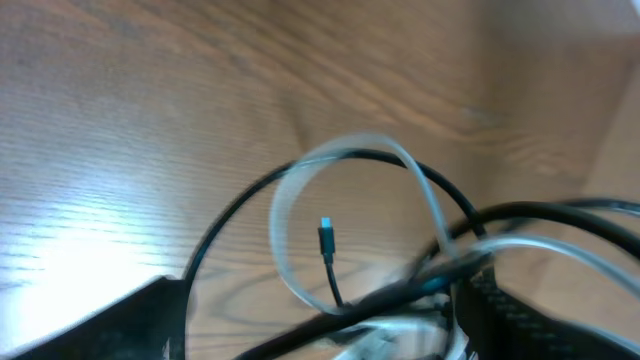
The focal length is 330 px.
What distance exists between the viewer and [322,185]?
344 millimetres

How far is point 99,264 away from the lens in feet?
0.824

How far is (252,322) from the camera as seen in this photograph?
1.156 ft

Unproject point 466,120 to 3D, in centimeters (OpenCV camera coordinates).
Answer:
(19.5, -8.1, 43.9)

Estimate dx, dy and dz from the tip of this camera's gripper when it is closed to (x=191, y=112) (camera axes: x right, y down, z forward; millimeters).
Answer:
(-101, -87, 157)

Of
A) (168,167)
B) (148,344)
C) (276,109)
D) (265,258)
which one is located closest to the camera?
(148,344)

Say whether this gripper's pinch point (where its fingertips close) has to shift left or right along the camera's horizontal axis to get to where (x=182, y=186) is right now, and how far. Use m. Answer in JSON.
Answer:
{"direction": "left", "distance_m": 0.114}

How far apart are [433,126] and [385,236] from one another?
153 millimetres

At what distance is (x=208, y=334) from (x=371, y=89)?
0.987ft

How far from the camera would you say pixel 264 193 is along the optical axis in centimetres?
31.0

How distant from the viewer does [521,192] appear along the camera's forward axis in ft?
1.942

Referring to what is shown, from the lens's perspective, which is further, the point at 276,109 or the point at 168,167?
the point at 276,109

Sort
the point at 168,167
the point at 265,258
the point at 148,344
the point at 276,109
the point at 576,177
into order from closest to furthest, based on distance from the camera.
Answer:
the point at 148,344 < the point at 168,167 < the point at 276,109 < the point at 265,258 < the point at 576,177

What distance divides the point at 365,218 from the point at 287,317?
14.8cm

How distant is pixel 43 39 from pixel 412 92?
1.061ft

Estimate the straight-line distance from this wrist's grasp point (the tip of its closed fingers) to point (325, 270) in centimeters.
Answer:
29.9

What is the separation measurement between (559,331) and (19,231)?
0.970 ft

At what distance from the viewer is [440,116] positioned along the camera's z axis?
0.409 meters

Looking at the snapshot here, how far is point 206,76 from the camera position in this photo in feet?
0.820

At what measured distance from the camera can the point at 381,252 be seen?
431mm

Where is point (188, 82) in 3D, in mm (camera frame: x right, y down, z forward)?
(-101, -74, 244)

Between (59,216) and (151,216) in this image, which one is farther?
(151,216)

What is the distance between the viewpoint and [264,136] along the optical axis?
0.291 meters

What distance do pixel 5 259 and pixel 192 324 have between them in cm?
15.6

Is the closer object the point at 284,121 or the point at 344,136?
the point at 284,121

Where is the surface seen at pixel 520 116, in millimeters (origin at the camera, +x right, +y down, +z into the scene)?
(313, -101, 510)

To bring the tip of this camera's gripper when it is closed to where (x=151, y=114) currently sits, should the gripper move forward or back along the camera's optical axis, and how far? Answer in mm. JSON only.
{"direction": "forward", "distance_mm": 143}
